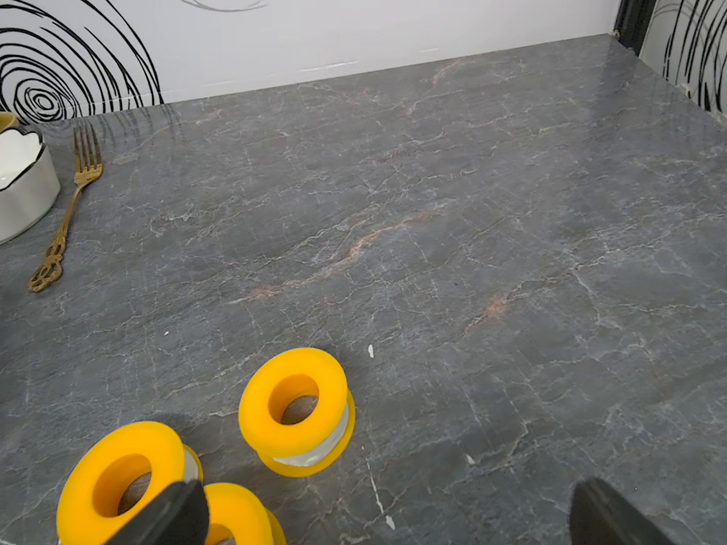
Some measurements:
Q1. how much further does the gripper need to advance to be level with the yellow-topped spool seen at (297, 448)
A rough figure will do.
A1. About 8 cm

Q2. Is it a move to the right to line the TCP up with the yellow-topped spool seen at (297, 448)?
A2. No

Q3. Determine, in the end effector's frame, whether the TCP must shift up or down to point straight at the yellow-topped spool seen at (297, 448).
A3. Down

